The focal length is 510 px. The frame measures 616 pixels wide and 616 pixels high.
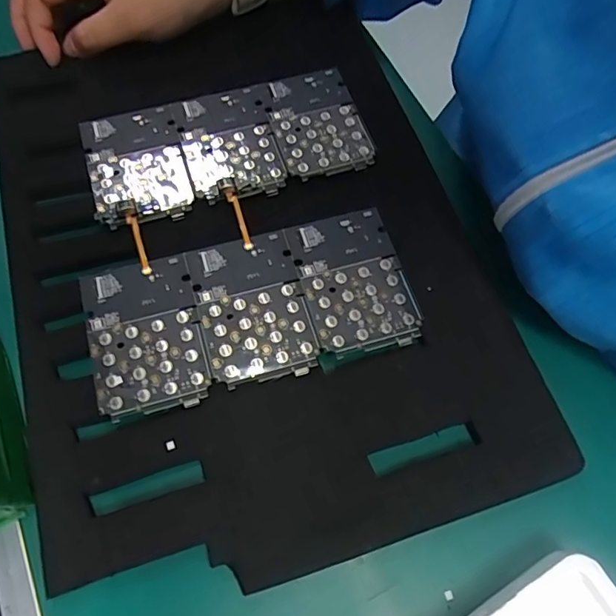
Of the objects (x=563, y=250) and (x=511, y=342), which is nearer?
(x=563, y=250)

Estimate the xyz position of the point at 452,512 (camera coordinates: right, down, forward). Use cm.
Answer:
(6.7, 9.4, 23.9)

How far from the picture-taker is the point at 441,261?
0.307 m

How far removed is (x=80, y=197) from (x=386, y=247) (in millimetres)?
178

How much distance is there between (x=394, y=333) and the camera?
0.867 feet

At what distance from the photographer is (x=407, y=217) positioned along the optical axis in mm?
310

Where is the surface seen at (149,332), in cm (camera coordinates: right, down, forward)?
(-8.0, 1.2, 25.6)

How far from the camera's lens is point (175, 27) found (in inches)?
12.48

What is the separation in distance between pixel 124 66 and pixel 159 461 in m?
0.242

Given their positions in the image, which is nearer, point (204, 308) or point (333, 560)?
point (333, 560)

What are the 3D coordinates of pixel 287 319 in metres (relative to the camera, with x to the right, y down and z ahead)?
(-0.011, 0.006, 0.264)

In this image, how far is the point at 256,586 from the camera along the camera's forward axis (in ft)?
0.727

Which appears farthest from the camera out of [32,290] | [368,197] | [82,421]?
[368,197]

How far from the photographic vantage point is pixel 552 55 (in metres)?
0.217

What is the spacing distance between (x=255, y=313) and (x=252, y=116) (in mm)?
130

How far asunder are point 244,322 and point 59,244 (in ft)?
0.379

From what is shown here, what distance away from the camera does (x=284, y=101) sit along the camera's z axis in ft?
1.036

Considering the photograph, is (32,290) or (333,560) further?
(32,290)

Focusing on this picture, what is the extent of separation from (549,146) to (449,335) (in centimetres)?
10.4

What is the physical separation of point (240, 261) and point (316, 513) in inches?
5.19

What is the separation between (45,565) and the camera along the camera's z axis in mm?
218

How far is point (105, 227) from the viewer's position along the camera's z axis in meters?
0.280

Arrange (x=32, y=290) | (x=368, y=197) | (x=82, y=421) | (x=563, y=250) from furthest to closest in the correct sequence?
(x=368, y=197) → (x=32, y=290) → (x=82, y=421) → (x=563, y=250)
